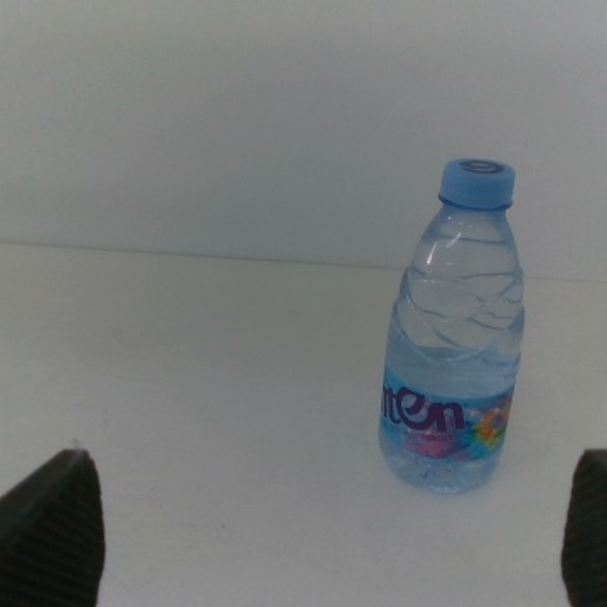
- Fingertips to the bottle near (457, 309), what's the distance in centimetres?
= 23.9
